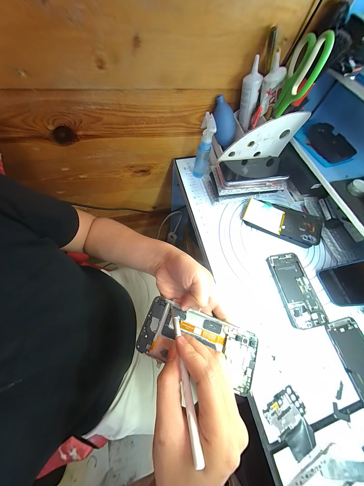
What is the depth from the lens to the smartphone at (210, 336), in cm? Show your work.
Opposite edges: (144, 322), (254, 368)
Real size across the line of sight ≈ 16.1 cm
Apparent size = sqrt((254 - 144)^2 + (368 - 322)^2) = 119 px
Focal length ≈ 150 px
Depth = focal length * real size / apparent size = 150 * 16.1 / 119 = 20.3 cm
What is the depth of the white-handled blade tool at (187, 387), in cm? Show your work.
Opposite edges: (172, 306), (200, 471)
Real size across the line of sight ≈ 18.2 cm
Apparent size = sqrt((200 - 172)^2 + (471 - 306)^2) = 167 px
Depth = focal length * real size / apparent size = 150 * 18.2 / 167 = 16.3 cm
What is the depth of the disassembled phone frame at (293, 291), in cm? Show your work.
Opposite edges: (281, 254), (312, 328)
Real size across the line of sight ≈ 16.5 cm
Apparent size = sqrt((312 - 281)^2 + (328 - 254)^2) = 80 px
Depth = focal length * real size / apparent size = 150 * 16.5 / 80 = 30.9 cm
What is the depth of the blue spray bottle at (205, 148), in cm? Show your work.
Opposite edges: (211, 113), (199, 178)
Real size across the line of sight ≈ 15.6 cm
Apparent size = sqrt((211 - 199)^2 + (178 - 113)^2) = 66 px
Depth = focal length * real size / apparent size = 150 * 15.6 / 66 = 35.5 cm
